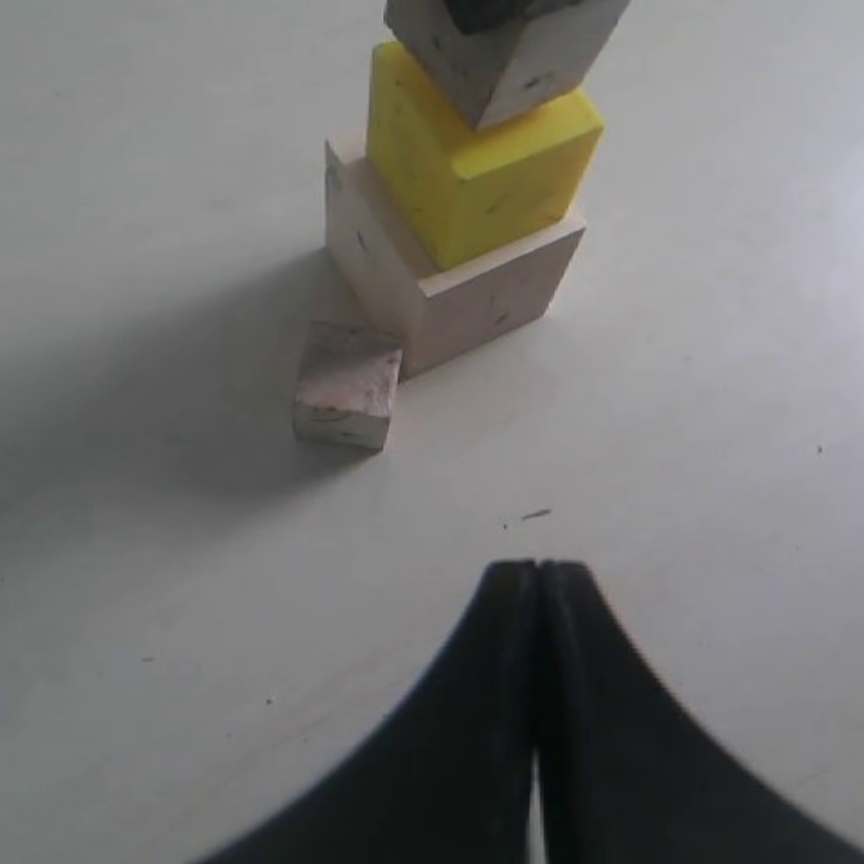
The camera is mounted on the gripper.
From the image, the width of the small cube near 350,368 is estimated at 1.5in.
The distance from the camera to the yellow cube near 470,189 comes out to 11.8in.
